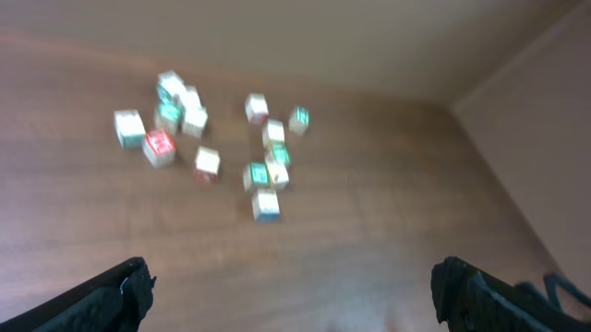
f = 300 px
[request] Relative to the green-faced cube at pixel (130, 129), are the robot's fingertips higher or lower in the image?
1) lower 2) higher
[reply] 1
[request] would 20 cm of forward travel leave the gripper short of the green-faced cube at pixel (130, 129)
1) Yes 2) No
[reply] 1
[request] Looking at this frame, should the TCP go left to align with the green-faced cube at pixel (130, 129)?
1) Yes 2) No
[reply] 1
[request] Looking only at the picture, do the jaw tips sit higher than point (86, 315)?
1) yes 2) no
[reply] 1
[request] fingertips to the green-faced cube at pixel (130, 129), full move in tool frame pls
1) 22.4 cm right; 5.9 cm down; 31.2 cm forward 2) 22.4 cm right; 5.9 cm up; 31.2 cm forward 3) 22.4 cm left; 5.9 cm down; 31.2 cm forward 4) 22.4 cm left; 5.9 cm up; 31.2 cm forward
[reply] 3
